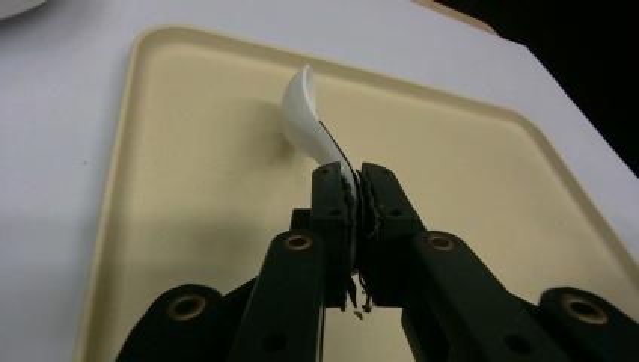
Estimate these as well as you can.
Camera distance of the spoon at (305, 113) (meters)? 0.142
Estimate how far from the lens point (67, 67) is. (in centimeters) 16.9
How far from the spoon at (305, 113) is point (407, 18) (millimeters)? 337
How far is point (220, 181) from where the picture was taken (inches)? 6.5
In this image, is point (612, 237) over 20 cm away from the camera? yes
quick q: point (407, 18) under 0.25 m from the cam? no
